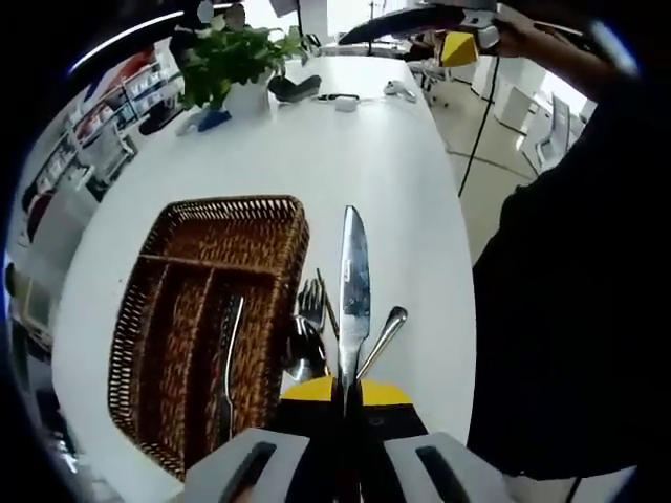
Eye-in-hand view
Find the depth of the spot at <224, 119>. (in millimetres) Answer in a sentence.
=> It's 499mm away.
Could you check which is nearer to the camera, the spot at <356, 194> or the spot at <440, 130>? Answer in a sentence.
=> The spot at <356, 194> is closer to the camera.
I want to know how far the spot at <297, 149> is from the camera. (in millimetres) Answer in a sentence.
=> It's about 380mm away.
Work out whether the spot at <278, 237> or the spot at <264, 363> is the more distant one. Answer in a sentence.
=> The spot at <278, 237> is deeper.
Find the distance between the spot at <207, 184> and the camera. (in millimetres) Tell me briefly.
=> Somewhere near 349mm.
Estimate, in the real 3D scene, the distance from the spot at <297, 149> to the spot at <278, 237>. (in millimetres) Tell me briefly.
=> Just about 222mm.
